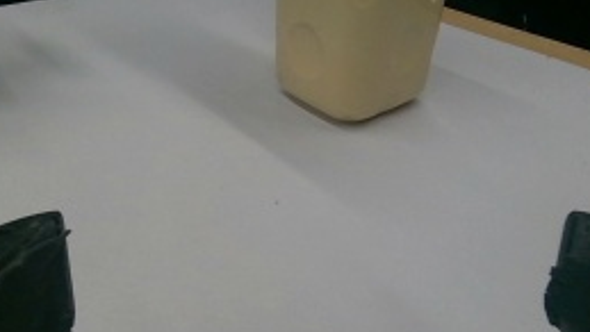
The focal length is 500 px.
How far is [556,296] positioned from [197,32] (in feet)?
1.310

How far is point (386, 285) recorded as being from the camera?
0.678 feet

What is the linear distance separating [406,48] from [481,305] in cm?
16.0

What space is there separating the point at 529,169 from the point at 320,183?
0.118 meters

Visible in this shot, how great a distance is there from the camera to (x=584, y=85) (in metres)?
0.377

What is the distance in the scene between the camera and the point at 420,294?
0.204 metres

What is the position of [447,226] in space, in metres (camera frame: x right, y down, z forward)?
(0.072, 0.029, 0.239)

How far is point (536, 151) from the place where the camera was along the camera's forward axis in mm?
299

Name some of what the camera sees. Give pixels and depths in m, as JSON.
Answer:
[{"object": "cup", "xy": [361, 14], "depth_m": 0.271}]

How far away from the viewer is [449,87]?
36.6 centimetres

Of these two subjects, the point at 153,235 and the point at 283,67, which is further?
the point at 283,67

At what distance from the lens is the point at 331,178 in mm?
268

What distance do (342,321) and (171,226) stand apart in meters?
0.093

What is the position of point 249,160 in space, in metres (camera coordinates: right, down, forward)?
(-0.026, -0.003, 0.280)

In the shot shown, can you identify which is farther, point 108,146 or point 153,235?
point 108,146

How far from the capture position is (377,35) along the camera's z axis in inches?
11.05

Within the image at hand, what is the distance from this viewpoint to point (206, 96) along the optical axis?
0.341 meters

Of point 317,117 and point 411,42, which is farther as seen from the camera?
point 317,117
